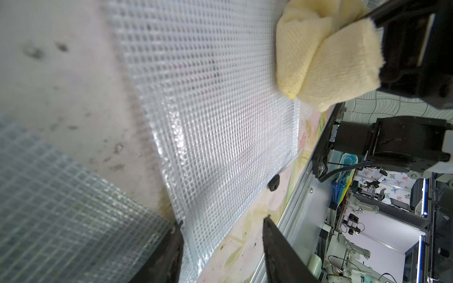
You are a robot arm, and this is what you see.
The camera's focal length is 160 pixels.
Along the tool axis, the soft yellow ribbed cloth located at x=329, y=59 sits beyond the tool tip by 2.1 in.
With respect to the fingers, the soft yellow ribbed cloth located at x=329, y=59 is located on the right.
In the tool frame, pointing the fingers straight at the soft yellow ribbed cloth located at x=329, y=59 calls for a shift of 2.8 in right and 3.3 in up.
